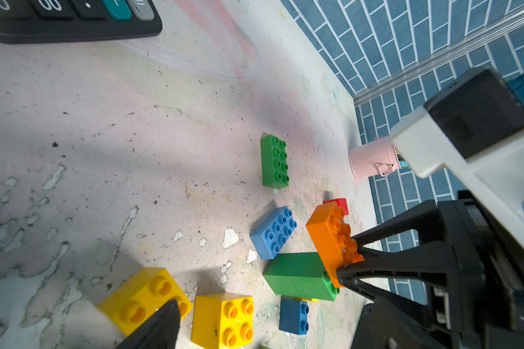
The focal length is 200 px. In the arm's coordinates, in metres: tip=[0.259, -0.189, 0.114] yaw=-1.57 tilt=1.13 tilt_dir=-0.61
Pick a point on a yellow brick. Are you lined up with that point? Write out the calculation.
Yellow brick: at (151, 287)
Going straight down, the gripper lands at: (175, 289)
Offset right in the picture ≈ -0.033 m
Offset up in the picture ≈ 0.005 m
Picture right, in the arm's axes = (cos(yaw), sin(yaw)) = (cos(-1.57), sin(-1.57)) = (0.001, -1.000)
Picture up, in the arm's axes = (-sin(yaw), cos(yaw)) = (1.000, 0.001)
Move = offset right × picture right + offset up × picture up = -0.033 × (0.001, -1.000) + 0.005 × (1.000, 0.001) = (0.005, 0.033) m
Target = tip + move = (0.259, -0.189) + (0.005, 0.033) = (0.264, -0.156) m
Length of the move = √(0.005² + 0.033²) = 0.033 m
Lined up (within 0.02 m)? 0.033 ≥ 0.02, so no
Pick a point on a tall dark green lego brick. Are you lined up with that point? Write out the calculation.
Tall dark green lego brick: at (273, 146)
Going straight down, the gripper lands at: (175, 289)
Offset right in the picture ≈ 0.091 m
Offset up in the picture ≈ 0.158 m
Picture right, in the arm's axes = (cos(yaw), sin(yaw)) = (cos(-1.57), sin(-1.57)) = (0.001, -1.000)
Picture up, in the arm's axes = (-sin(yaw), cos(yaw)) = (1.000, 0.001)
Move = offset right × picture right + offset up × picture up = 0.091 × (0.001, -1.000) + 0.158 × (1.000, 0.001) = (0.158, -0.091) m
Target = tip + move = (0.259, -0.189) + (0.158, -0.091) = (0.417, -0.280) m
Length of the move = √(0.158² + (-0.091)²) = 0.182 m
Lined up (within 0.02 m)? 0.182 ≥ 0.02, so no
